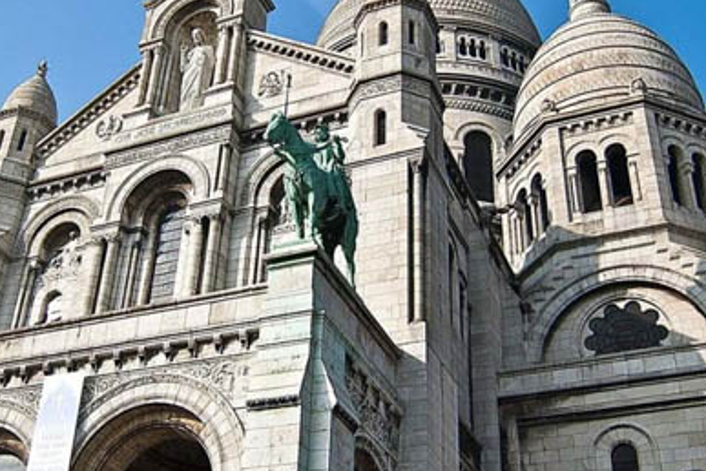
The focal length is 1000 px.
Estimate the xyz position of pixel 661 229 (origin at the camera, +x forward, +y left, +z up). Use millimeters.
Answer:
(31502, -9493, 195)

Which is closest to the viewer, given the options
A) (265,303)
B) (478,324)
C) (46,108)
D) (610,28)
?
(265,303)

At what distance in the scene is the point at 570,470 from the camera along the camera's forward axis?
24.6 m

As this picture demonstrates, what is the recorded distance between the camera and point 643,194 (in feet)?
107

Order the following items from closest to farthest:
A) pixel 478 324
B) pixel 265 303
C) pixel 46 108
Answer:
pixel 265 303
pixel 478 324
pixel 46 108

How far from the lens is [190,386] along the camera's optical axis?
17.5 metres

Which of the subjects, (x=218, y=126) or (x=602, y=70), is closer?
(x=218, y=126)

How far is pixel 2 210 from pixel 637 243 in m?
19.4

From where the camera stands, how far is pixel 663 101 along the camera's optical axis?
113 ft

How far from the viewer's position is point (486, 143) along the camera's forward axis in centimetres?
4401

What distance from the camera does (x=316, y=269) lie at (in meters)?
17.0

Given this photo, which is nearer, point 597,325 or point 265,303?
point 265,303

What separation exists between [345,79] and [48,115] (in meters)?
10.9

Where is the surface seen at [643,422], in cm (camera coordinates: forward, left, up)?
(2443, -695, -449)

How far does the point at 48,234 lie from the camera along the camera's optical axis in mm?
29198

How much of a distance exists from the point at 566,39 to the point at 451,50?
10.5 metres

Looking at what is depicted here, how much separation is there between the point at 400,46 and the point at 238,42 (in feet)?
20.0

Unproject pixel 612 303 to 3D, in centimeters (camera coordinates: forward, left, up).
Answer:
(3107, -789, -209)

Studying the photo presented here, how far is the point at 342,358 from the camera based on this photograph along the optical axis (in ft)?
56.2

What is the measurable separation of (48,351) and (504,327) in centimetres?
1453

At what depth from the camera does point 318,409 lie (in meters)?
15.8

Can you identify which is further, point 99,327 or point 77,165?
point 77,165

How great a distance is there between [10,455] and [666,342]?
18775 millimetres
